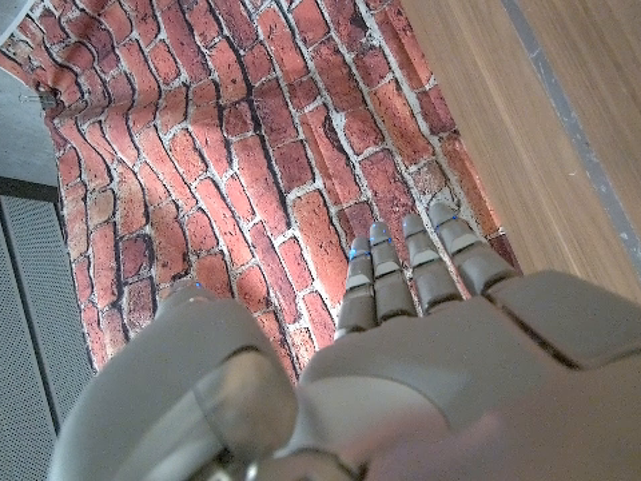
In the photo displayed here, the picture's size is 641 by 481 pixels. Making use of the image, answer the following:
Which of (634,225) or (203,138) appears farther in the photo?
(203,138)

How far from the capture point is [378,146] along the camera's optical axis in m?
0.51

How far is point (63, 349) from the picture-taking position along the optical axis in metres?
1.28

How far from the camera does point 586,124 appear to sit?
0.678 feet

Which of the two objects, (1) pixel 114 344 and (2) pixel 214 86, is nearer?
(1) pixel 114 344

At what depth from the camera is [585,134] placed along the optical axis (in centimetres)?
21.1

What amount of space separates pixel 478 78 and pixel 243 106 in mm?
442

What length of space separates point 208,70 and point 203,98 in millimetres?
82

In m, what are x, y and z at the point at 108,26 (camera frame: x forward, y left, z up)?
(0.799, 0.517, 0.486)

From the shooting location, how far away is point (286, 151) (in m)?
0.55

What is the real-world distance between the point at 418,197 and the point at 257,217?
295 mm

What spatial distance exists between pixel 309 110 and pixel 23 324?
135.2 cm

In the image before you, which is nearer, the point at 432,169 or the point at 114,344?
the point at 432,169

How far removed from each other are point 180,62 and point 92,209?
376 mm

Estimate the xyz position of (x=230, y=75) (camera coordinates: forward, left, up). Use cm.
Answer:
(70.5, 20.0, 34.3)

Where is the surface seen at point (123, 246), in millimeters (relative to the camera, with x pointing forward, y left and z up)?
(671, 412, -13)

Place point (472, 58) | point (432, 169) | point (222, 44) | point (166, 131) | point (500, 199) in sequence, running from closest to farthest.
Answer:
point (472, 58)
point (500, 199)
point (432, 169)
point (166, 131)
point (222, 44)

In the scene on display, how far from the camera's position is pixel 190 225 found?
674 millimetres

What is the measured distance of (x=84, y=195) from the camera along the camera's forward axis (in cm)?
76.6

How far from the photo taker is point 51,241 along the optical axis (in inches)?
55.14

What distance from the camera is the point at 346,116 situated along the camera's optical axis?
1.792 ft

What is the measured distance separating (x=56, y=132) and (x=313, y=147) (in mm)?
697

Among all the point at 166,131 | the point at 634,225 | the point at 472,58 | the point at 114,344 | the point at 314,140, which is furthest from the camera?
the point at 166,131
